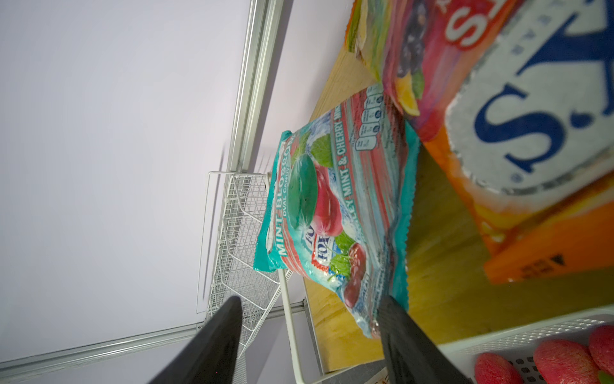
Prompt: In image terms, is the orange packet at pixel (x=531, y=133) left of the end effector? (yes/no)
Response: No.

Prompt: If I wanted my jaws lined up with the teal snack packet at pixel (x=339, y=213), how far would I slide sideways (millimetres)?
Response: Should be 19 mm right.

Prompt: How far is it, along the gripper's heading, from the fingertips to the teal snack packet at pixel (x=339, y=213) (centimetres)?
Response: Approx. 4.8 cm.

